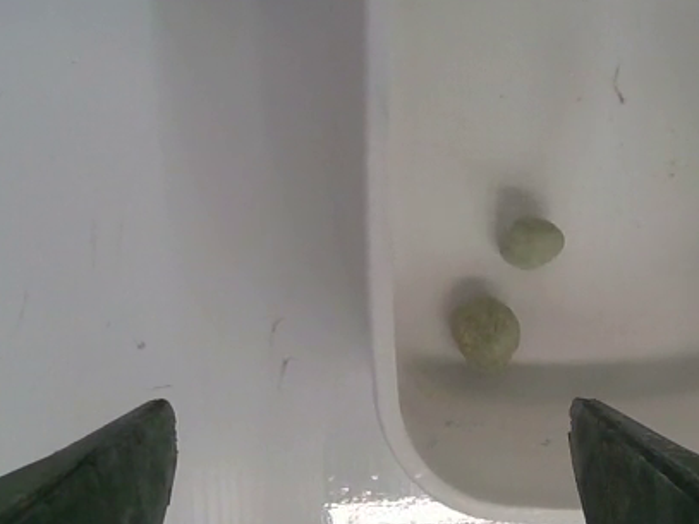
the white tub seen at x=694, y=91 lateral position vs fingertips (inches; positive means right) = 6.3
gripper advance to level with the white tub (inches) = 8.7
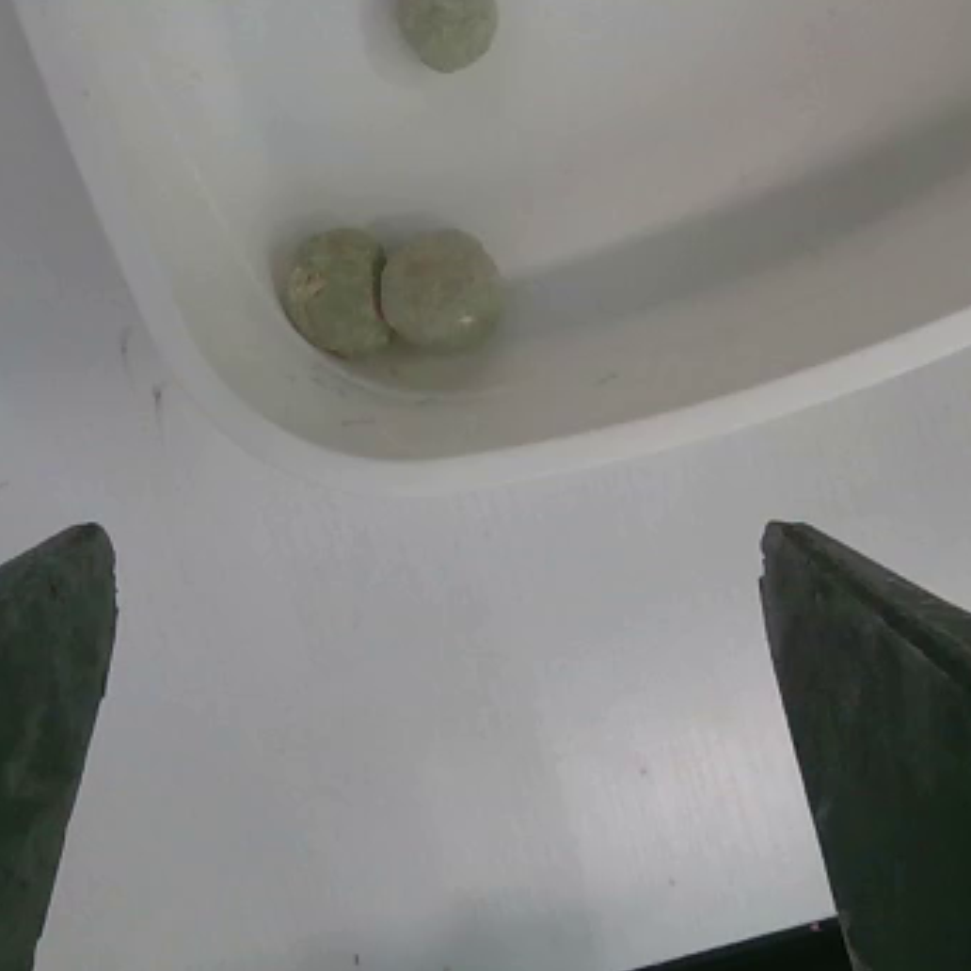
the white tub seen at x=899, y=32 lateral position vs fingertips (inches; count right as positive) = 5.1
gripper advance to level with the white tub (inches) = 7.7
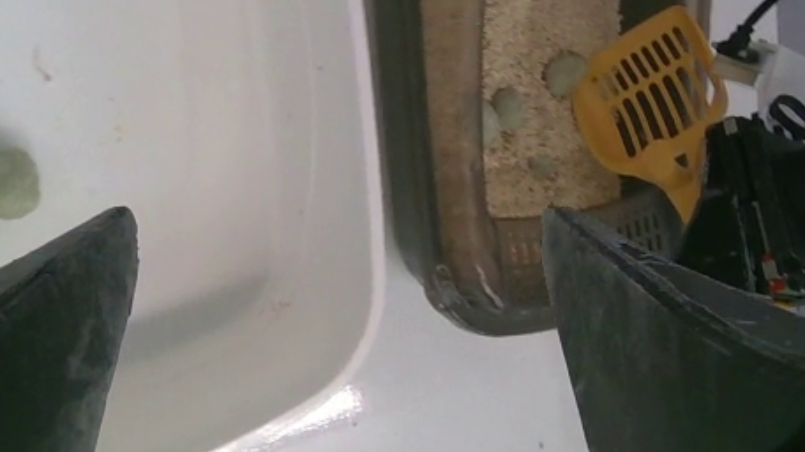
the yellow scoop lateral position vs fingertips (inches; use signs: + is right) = 8.2
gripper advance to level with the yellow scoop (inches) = 9.3
